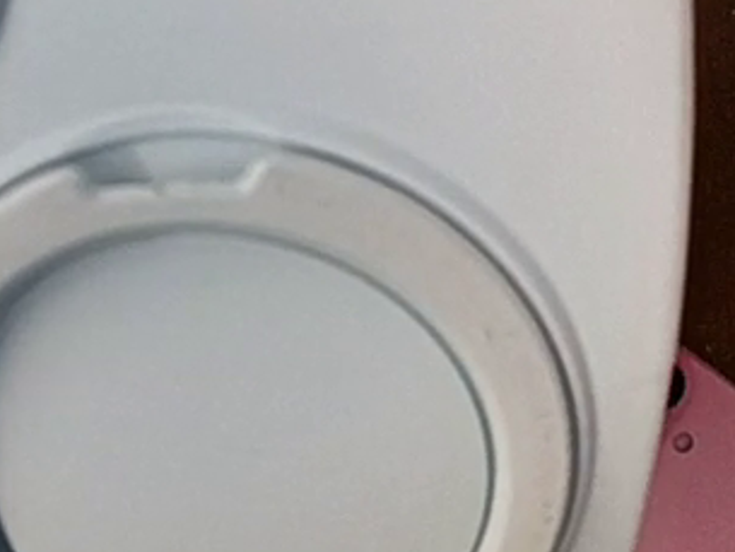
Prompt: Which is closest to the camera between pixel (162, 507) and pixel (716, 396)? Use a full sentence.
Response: Comparing how far pixel (162, 507) and pixel (716, 396) are from the camera, the nearer is pixel (162, 507).

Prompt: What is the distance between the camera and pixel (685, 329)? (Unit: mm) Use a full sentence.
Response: The depth of pixel (685, 329) is 233mm.

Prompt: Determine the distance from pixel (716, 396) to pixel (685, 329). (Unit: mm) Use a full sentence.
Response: Between pixel (716, 396) and pixel (685, 329), the distance is 23mm.

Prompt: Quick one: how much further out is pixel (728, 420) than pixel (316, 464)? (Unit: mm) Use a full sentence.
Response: Along the optical axis, pixel (728, 420) is offset behind pixel (316, 464) by 156mm.

